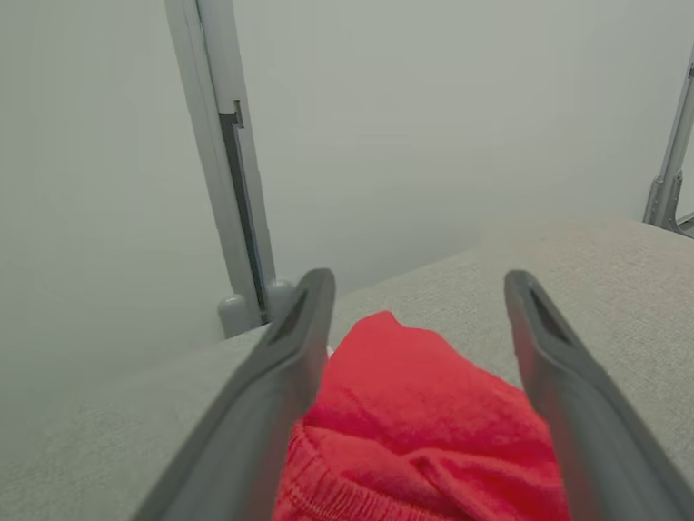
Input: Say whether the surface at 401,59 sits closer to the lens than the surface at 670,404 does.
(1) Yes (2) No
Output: 2
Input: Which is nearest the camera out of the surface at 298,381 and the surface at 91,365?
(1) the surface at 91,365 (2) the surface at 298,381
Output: 2
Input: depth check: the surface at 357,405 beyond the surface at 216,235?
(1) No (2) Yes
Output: 1
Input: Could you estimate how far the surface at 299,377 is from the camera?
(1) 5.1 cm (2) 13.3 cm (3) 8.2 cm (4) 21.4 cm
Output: 3
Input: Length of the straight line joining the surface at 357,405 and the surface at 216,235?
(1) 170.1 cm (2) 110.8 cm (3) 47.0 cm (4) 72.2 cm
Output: 3
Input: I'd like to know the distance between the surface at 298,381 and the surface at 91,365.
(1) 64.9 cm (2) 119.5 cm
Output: 1
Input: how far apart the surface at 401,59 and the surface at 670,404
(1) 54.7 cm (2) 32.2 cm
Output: 1
